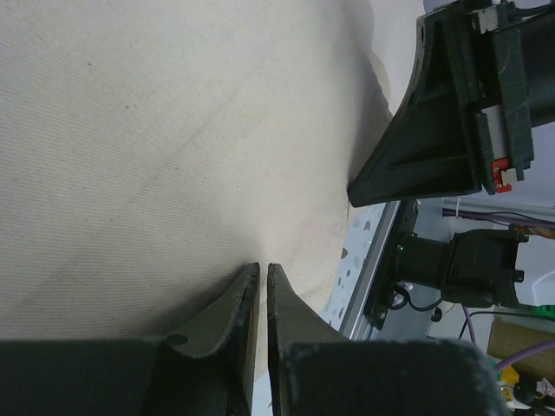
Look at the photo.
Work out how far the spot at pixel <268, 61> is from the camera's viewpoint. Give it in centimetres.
15.4

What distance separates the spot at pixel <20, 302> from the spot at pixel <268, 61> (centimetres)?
12.9

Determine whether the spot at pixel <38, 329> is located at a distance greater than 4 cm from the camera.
Yep.

